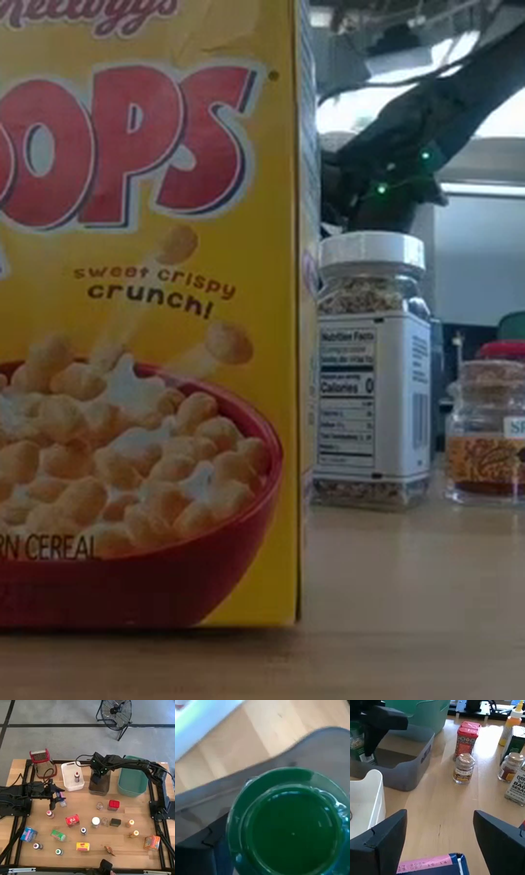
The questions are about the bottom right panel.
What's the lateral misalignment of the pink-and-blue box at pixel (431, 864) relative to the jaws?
left 0.006 metres
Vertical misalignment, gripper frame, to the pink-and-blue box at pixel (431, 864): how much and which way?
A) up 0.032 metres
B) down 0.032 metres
B
